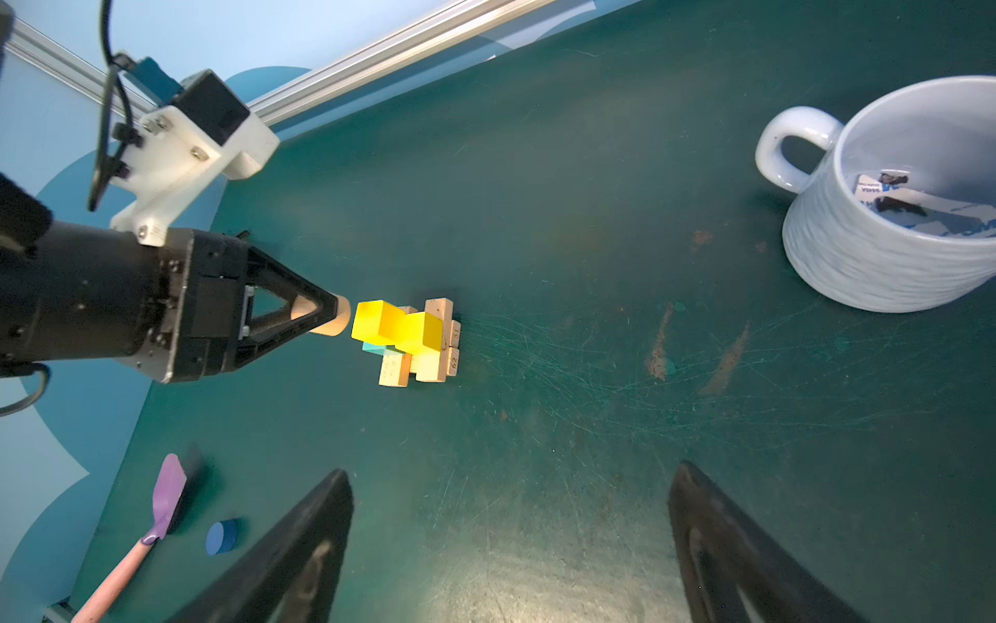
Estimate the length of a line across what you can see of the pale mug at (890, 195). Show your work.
Real size ≈ 12.2 cm
Opposite edges: (872, 102), (914, 311)
Size in the image = √((914 - 872)² + (311 - 102)²) = 213 px
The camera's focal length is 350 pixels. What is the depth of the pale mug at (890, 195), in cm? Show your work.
Distance from the camera = focal length · real size / size in the image = 350 · 12.2 / 213 = 20.0 cm
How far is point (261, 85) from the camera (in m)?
0.58
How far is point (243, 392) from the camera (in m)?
0.48
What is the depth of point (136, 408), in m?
0.58
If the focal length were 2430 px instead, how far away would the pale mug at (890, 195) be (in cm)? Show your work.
Distance from the camera = focal length · real size / size in the image = 2430 · 12.2 / 213 = 139.2 cm
